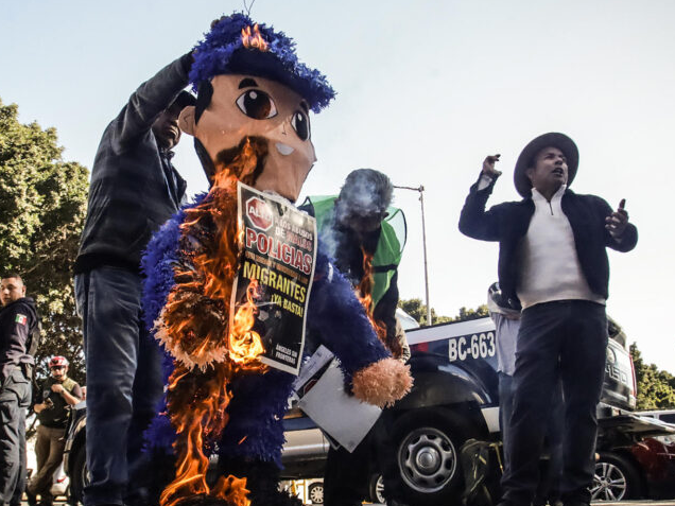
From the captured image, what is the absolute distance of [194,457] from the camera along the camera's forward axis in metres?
2.85

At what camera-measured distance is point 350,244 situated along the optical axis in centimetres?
483

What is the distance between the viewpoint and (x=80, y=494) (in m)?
8.38

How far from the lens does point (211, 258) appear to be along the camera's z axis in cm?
299

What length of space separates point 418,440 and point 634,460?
253cm

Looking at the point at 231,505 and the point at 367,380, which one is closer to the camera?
the point at 231,505

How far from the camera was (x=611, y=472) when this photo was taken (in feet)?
28.3

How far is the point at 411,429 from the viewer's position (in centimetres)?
739

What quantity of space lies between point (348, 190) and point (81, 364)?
19.5m

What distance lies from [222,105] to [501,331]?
411 centimetres

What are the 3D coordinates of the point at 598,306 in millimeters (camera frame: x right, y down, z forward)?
(1303, 265, 4533)

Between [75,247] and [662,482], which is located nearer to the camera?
[662,482]

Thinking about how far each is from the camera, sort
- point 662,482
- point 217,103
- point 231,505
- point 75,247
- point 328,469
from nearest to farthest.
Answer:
point 231,505 < point 217,103 < point 328,469 < point 662,482 < point 75,247

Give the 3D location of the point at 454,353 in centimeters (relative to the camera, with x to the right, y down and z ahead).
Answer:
(100, 86, 774)

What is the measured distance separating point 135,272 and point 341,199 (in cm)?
145

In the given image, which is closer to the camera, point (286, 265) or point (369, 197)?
point (286, 265)

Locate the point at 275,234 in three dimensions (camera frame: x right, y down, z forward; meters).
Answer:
(-0.21, -0.06, 3.15)

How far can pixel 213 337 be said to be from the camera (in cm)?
288

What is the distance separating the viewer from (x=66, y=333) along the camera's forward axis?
2192 centimetres

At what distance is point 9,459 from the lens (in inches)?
257

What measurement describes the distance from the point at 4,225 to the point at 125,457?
16.0 m

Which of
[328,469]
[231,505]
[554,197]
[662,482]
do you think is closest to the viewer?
[231,505]

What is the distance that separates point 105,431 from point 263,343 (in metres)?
0.97
